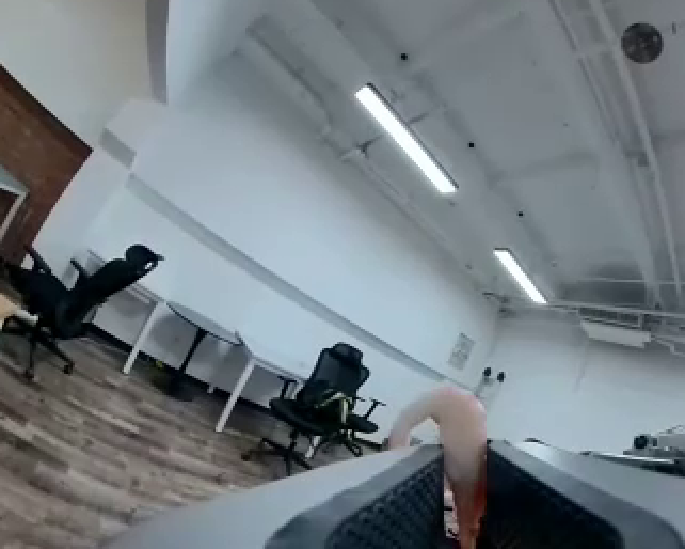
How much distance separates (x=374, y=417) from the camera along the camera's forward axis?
4430 millimetres

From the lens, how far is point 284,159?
369.6cm

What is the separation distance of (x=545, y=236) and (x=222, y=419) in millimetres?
4006

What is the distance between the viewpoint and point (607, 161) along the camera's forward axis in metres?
1.91

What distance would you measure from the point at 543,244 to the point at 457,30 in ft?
9.13

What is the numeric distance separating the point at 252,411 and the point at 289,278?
1589mm

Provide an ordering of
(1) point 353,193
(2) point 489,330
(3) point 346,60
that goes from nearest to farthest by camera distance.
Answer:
(3) point 346,60
(1) point 353,193
(2) point 489,330

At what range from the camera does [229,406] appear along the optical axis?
2812 mm

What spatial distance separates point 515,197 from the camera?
126.73 inches

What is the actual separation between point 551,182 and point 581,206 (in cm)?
43.6

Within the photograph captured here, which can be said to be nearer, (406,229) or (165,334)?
(165,334)

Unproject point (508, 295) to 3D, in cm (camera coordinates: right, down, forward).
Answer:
(270.8, 35.8, 479.1)

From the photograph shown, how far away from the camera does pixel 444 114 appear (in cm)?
286.9

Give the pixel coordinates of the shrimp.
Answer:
[447, 426]

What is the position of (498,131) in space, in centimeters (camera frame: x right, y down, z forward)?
(138.0, -138.8, 262.6)

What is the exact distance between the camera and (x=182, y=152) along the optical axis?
10.759 ft

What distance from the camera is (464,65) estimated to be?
228.7 centimetres

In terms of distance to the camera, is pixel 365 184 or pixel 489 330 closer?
pixel 365 184
